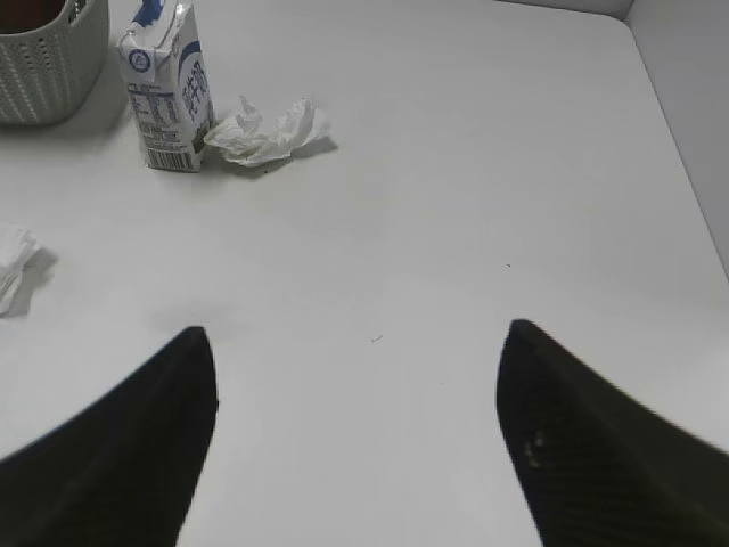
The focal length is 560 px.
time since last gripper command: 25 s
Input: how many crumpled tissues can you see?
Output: There are two crumpled tissues.
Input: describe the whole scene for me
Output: The view looks down at a mostly empty white surface with a couple of tiny dark marks on it. A blue and white carton stands near the top left next to a crumpled white tissue, with a grey basket in the corner and another tissue at the left edge. Two dark gripper fingers poke in from the bottom, and nothing is held between them.
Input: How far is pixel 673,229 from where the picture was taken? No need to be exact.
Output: 446 millimetres
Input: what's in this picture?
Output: A white tabletop with a drink carton, crumpled white tissues and part of a woven-look basket, seen between two dark gripper fingers.
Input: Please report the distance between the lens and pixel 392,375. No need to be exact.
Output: 346 millimetres
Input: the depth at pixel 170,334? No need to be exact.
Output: 348 millimetres
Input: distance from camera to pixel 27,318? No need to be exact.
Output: 345 millimetres
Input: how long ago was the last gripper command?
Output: 25 s ago
